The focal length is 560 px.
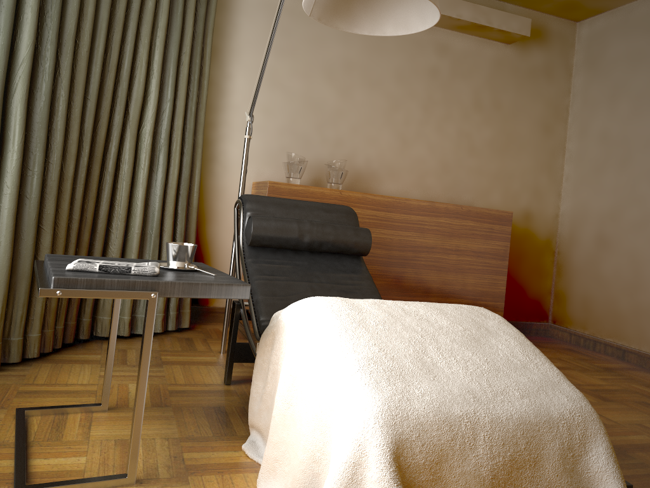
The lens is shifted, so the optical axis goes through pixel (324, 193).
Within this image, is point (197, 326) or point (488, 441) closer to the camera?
point (488, 441)

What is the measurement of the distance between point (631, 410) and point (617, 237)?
1579 millimetres

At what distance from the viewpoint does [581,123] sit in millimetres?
4291

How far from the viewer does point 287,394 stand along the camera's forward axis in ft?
4.72

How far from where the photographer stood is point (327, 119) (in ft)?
12.3

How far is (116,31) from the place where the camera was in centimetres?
265

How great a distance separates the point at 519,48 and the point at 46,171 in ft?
11.2

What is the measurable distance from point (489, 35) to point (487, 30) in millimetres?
93

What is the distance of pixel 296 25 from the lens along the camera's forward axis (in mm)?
3668

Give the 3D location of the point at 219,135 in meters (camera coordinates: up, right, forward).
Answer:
(0.36, -0.66, 3.50)

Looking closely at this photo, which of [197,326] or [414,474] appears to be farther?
[197,326]

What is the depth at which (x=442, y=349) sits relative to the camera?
1370 mm

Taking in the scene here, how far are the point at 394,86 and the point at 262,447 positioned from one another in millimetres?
2766

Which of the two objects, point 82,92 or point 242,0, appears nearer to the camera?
point 82,92

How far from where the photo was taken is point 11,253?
2174 millimetres

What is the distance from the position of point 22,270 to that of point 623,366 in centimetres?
341

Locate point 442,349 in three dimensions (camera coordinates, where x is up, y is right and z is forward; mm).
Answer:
(-380, 288, 1370)

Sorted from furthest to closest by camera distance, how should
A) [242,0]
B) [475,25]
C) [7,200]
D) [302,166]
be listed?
[475,25]
[242,0]
[302,166]
[7,200]

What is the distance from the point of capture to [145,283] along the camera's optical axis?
147 centimetres

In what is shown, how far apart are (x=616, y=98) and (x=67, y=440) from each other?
13.0 ft

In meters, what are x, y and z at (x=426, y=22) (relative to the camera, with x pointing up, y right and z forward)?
(0.59, 0.35, 1.92)

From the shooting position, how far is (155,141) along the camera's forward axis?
297 centimetres

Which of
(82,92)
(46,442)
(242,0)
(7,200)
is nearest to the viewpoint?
(46,442)
